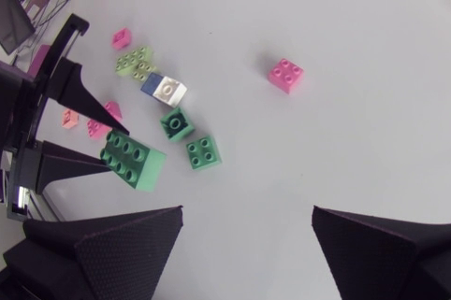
- Suppose the square green brick near (176,122) and the small pink brick near (286,74) switched positions. On which side of the square green brick near (176,122) would the small pink brick near (286,74) then be, left or right?
- left
- If the rule is 'grab the square green brick near (176,122) unless it is farther from the camera than the small green brick near (130,158)', should the square green brick near (176,122) be grabbed?
- no
- For someone facing the camera, would it be right to tell them the small pink brick near (286,74) is on their right compared to the square green brick near (176,122)?
- no
- If a lamp at the camera lit two equally pale objects, which would get less light, the square green brick near (176,122) or the small green brick near (130,158)?
- the square green brick
